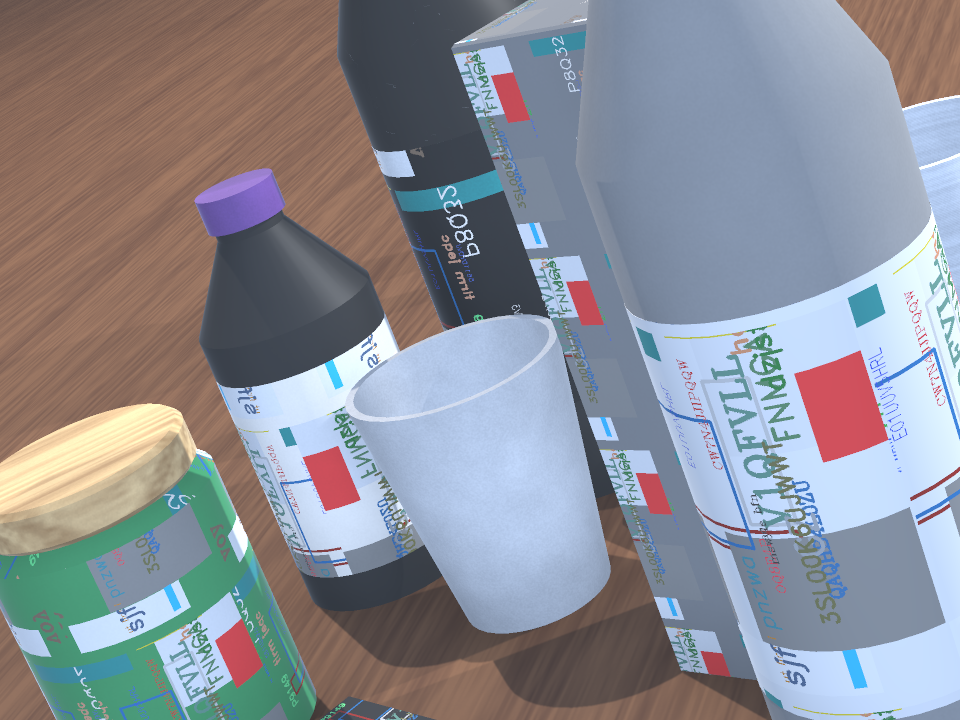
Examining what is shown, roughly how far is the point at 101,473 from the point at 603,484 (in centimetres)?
21.5

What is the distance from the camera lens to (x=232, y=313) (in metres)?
0.693

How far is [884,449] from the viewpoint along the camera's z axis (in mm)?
445

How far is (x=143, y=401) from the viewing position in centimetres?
105.9

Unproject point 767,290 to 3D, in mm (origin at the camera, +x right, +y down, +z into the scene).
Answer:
(64, -15, 431)

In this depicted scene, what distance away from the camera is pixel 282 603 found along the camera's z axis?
2.476 ft

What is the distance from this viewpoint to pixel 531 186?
0.542m

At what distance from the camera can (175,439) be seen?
24.18 inches

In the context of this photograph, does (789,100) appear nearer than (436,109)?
Yes

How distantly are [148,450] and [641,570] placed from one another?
17.9cm

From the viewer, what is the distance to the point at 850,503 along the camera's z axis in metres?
0.449

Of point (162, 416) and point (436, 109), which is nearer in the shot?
point (162, 416)

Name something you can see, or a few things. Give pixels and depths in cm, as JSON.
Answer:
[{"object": "cup", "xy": [490, 468], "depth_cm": 63.4}]

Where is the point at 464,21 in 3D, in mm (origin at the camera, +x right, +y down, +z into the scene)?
(-5, -118, 681)

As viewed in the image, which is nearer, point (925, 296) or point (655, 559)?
point (925, 296)

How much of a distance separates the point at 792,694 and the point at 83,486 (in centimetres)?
23.3

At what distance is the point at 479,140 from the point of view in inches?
27.26

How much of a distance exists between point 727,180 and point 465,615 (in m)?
0.303
